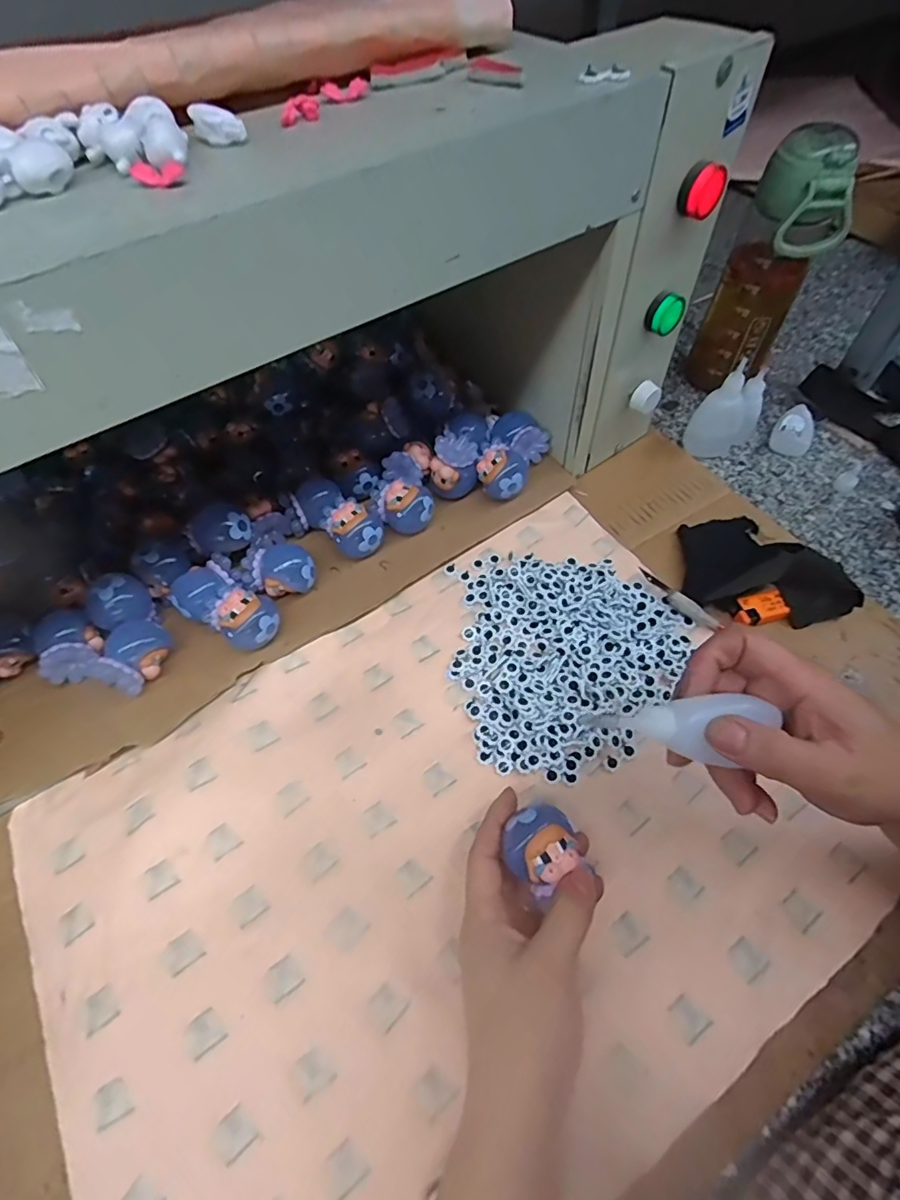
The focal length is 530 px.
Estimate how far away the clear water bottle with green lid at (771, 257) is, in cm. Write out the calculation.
Endpoints: (819, 122), (707, 393)
Real size ≈ 26.9 cm
Size in the image = sqrt((819 - 707)^2 + (393 - 122)^2) = 293 px
Distance = focal length * real size / size in the image = 530 * 26.9 / 293 = 48.7 cm
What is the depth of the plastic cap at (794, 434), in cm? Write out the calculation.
Endpoints: (796, 405), (795, 457)
Real size ≈ 5.2 cm
Size in the image = sqrt((796 - 795)^2 + (457 - 405)^2) = 52 px
Distance = focal length * real size / size in the image = 530 * 5.2 / 52 = 53.0 cm
